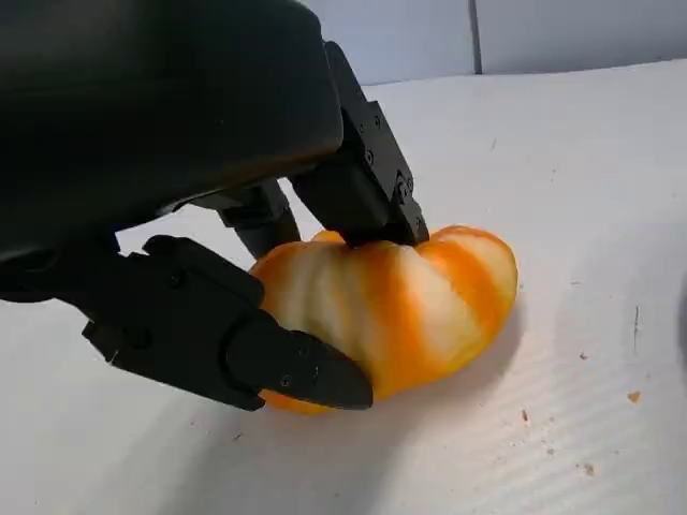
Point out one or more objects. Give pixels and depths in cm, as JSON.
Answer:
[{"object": "bread", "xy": [420, 310], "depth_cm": 13.4}]

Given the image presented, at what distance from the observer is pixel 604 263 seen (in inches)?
7.44

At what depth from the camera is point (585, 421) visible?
5.33 inches

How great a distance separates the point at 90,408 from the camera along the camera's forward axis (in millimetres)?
196

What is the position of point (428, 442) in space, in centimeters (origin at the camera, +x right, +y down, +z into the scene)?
(2.7, 6.3, 14.3)

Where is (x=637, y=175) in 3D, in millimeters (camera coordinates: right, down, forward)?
(163, -48, 237)

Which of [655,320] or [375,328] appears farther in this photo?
[655,320]

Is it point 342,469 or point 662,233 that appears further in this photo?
point 662,233

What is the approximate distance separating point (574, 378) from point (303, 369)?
4.01 inches

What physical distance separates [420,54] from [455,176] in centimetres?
26.2

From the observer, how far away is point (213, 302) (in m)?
0.090

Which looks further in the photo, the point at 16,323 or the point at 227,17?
the point at 16,323

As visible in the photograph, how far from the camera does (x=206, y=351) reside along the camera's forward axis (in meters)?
0.089

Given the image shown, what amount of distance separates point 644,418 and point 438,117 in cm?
31.5

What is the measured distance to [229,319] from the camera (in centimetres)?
9.2

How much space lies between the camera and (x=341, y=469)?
0.469 ft

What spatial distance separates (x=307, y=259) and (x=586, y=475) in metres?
0.107

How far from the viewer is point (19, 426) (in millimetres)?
198
